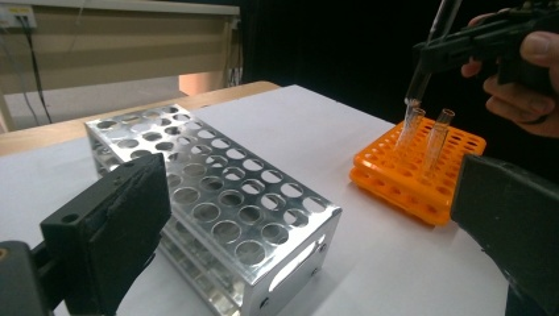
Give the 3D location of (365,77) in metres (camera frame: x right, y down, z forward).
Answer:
(0.375, -0.342, 1.213)

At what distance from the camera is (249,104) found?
0.58 metres

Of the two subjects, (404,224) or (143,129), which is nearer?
(143,129)

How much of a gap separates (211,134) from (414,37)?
996 mm

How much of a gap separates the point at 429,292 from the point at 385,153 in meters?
0.17

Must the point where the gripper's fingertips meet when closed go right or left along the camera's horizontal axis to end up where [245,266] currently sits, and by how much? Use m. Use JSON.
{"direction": "left", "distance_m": 0.030}

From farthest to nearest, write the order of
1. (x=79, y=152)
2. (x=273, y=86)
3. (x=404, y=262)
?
(x=273, y=86) → (x=79, y=152) → (x=404, y=262)

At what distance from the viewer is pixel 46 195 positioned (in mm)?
291

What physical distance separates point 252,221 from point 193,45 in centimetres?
173.3

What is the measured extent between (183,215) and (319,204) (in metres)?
0.11

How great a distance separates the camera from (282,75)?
1568 mm

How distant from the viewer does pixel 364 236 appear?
308 mm

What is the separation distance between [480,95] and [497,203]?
41.79 inches

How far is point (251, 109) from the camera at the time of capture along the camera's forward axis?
552 millimetres

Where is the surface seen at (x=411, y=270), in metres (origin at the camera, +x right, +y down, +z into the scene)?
(0.131, 0.111, 0.277)

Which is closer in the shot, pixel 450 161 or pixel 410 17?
pixel 450 161

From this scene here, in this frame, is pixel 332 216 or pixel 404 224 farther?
pixel 404 224

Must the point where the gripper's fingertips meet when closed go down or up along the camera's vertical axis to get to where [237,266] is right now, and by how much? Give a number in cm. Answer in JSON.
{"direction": "down", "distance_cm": 5.8}

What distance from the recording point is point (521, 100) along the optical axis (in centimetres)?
27.1

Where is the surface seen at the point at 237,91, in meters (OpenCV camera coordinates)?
(-0.095, -0.158, 0.684)

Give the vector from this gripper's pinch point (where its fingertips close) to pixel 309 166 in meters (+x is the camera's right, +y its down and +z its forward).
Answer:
(0.034, 0.007, 0.297)

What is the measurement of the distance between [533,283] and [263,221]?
154 mm

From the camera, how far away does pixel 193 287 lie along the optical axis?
22.9cm

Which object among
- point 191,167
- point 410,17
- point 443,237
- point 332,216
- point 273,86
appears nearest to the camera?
point 332,216

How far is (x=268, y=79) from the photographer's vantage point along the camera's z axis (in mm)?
1576

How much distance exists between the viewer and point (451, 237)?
325 millimetres

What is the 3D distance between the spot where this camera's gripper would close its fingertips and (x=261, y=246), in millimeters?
90
